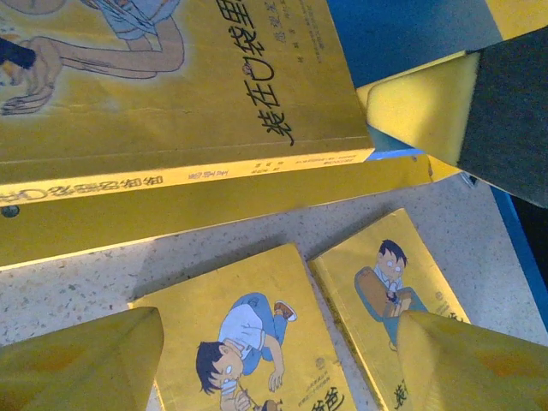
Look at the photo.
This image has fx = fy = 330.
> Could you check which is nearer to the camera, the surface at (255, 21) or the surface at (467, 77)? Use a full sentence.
Of the surface at (255, 21) and the surface at (467, 77), the one in front from the camera's view is the surface at (467, 77).
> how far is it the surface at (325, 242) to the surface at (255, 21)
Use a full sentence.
A string stretched from the surface at (325, 242) to the surface at (255, 21) would measure 23 cm.
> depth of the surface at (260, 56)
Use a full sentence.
Relative to the camera, the surface at (260, 56) sits at a depth of 16 cm.
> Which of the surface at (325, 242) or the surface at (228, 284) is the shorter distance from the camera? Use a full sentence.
Between the surface at (228, 284) and the surface at (325, 242), the nearer to the camera turns out to be the surface at (228, 284).
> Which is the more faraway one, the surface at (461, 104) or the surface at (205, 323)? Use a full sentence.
Comparing how far the surface at (461, 104) and the surface at (205, 323) are from the camera, the farther is the surface at (205, 323).
